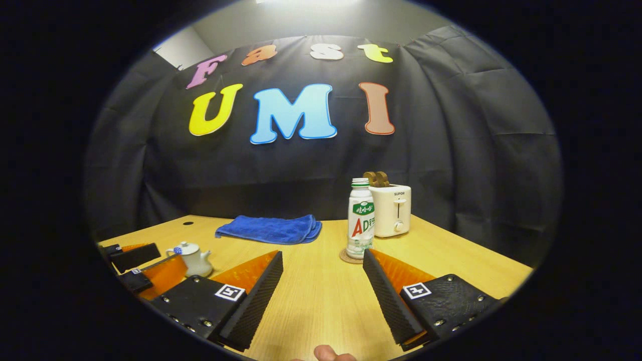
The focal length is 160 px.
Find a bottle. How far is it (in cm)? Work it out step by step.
Pixel: (360, 216)
Opposite edges: (348, 217), (374, 219)
Apparent size = √((374 - 348)² + (219 - 217)²) = 26 px
Actual size ≈ 5.4 cm
Distance = focal length · actual size / apparent size = 160 · 5.4 / 26 = 33.2 cm
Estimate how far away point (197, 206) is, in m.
0.60
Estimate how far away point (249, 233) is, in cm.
44.4
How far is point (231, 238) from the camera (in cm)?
43.4
